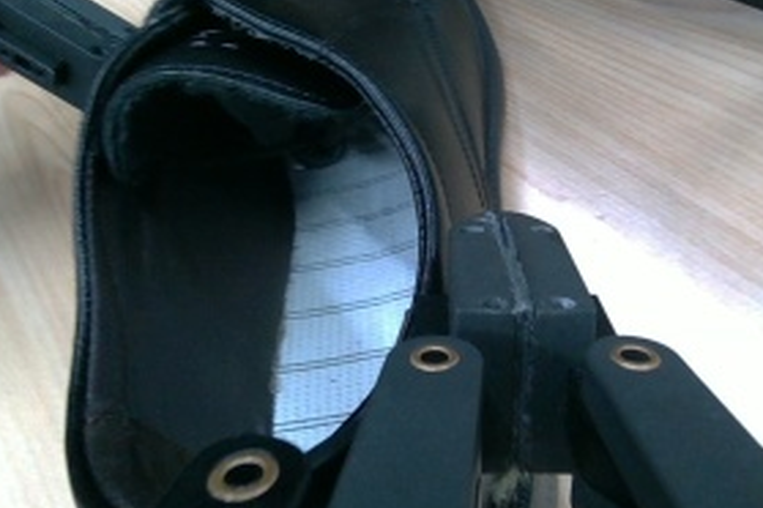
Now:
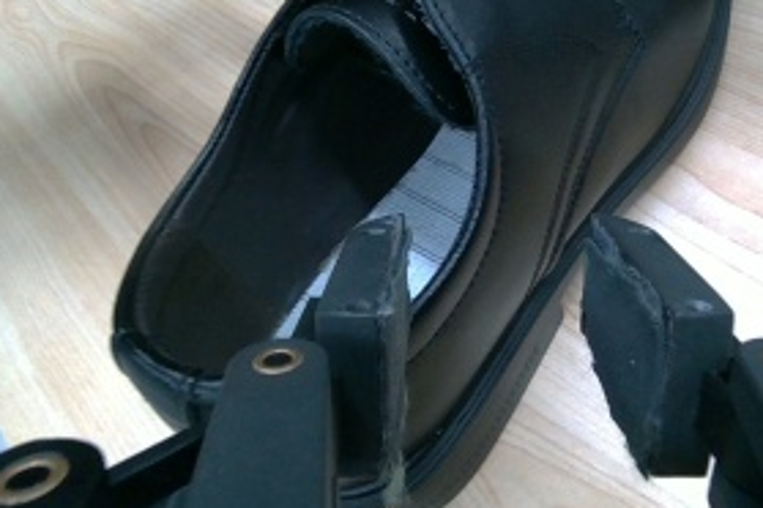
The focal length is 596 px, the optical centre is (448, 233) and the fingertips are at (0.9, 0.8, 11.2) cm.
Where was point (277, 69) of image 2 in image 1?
[110, 195]
